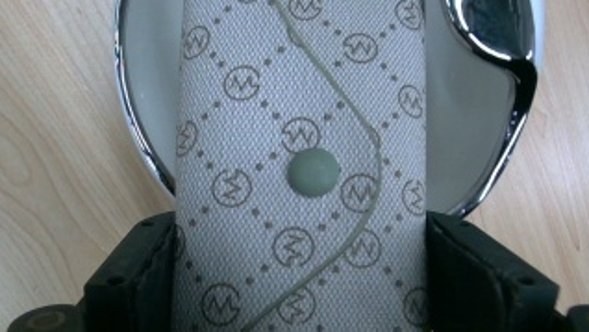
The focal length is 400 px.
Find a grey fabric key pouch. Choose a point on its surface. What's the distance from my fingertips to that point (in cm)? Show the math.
Where the fingertips would meet: at (297, 236), depth ≈ 11.2 cm
Grey fabric key pouch: at (300, 177), depth ≈ 8.3 cm
Ahead = object depth - fingertip depth = 8.3 - 11.2 = -2.9 cm
Right of the fingertips ≈ -0.2 cm
Down from the fingertips ≈ -1.4 cm
Total distance = √(ahead² + right² + down²) = √((-2.9)² + (-0.2)² + (-1.4)²) = 3.2 cm
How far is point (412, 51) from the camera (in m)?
0.09
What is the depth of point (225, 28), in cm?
8.8
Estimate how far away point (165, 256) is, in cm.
8.0
